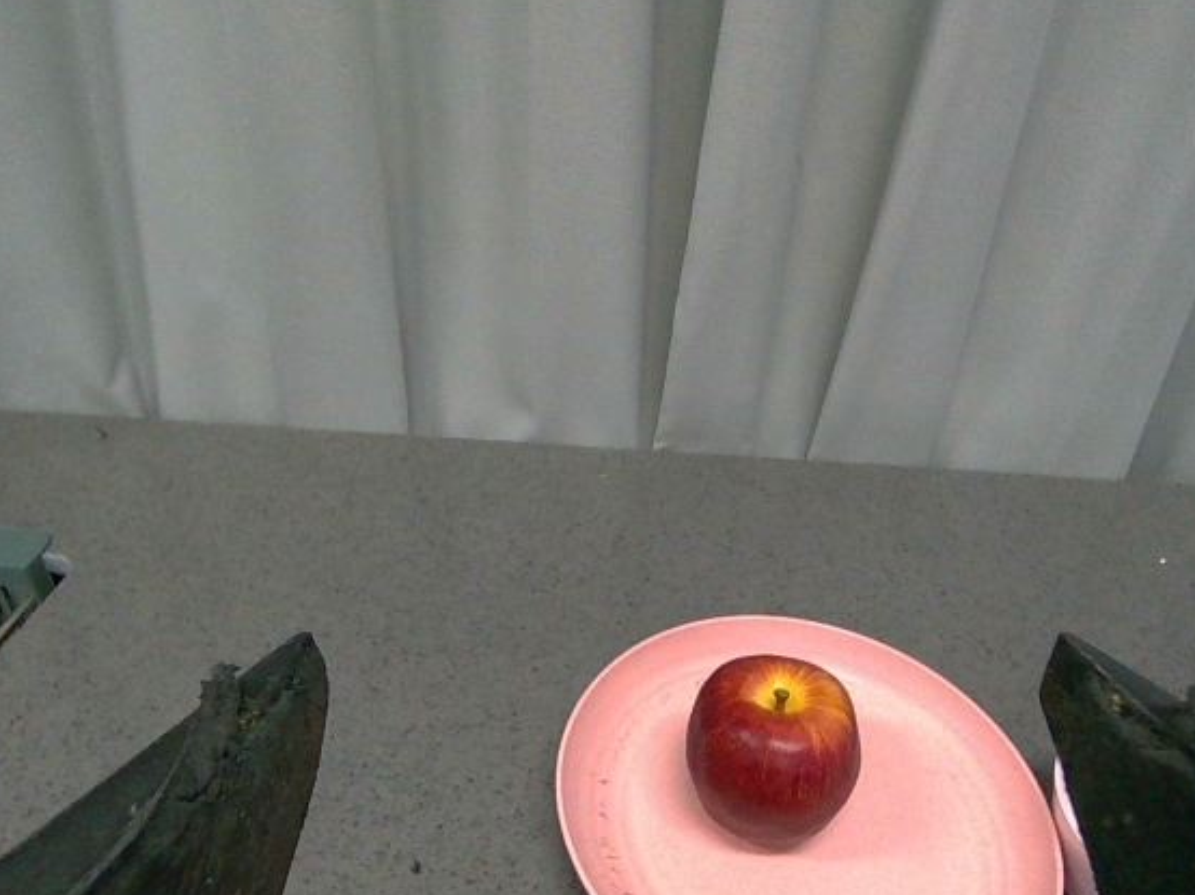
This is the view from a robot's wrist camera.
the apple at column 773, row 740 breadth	7 centimeters.
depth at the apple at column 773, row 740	36 centimeters.
